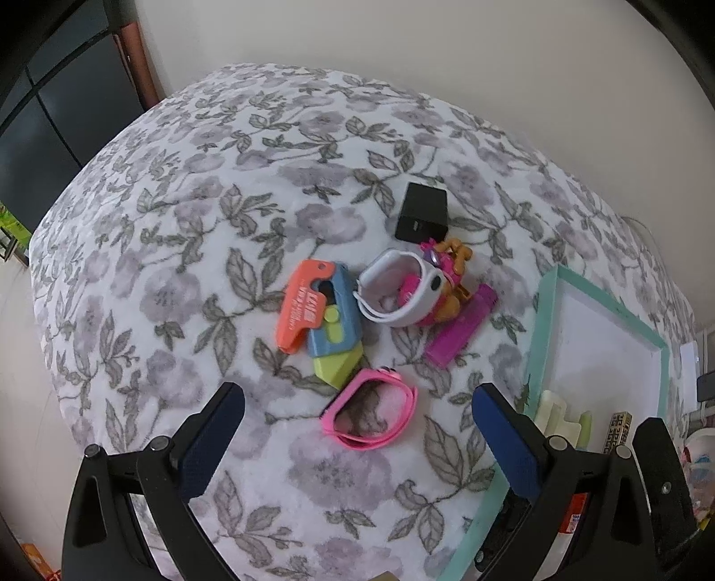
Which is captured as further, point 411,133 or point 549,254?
point 411,133

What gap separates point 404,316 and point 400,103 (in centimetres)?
35.9

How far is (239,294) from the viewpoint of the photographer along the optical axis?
213 mm

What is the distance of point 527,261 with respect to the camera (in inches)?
9.14

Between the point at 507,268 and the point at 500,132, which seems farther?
the point at 500,132

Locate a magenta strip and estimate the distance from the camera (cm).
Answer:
(461, 324), 20.0 cm

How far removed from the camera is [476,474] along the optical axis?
0.164 metres

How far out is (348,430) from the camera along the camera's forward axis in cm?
17.8

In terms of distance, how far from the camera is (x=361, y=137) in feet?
0.966

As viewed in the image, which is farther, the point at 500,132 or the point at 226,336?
the point at 500,132

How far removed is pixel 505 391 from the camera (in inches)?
7.39

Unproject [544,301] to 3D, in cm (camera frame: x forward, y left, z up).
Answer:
(20.0, -16.5, 0.5)

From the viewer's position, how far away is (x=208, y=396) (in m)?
0.181

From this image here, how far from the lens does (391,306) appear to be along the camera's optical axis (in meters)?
0.212

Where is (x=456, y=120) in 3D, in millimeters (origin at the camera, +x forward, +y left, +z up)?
(322, -151, 279)

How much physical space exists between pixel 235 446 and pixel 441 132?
0.420 m

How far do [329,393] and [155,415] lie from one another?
152mm

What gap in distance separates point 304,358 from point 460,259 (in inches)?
5.56
